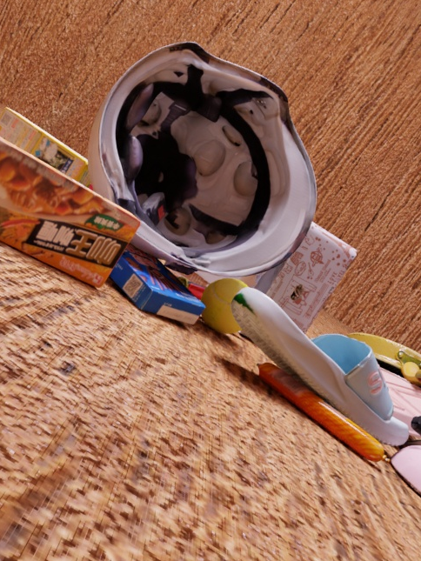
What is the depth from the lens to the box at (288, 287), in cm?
111.7
